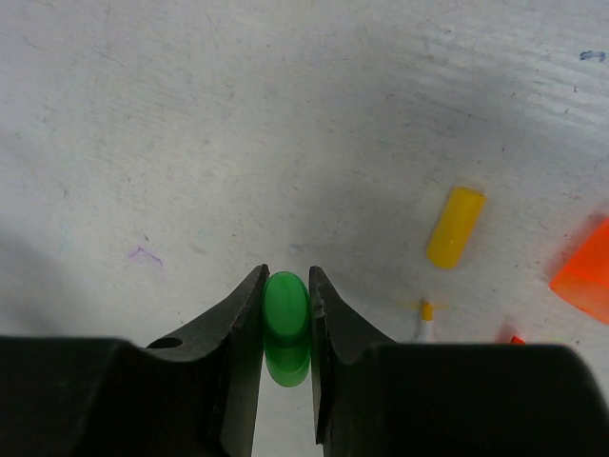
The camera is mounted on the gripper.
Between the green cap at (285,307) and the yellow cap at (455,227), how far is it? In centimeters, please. 7.1 cm
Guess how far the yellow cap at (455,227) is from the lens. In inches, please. 5.6 in
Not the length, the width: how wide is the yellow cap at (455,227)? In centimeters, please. 1.3 cm
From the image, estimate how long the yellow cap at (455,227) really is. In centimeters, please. 3.4 cm
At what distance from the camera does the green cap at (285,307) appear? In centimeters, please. 12.9 cm
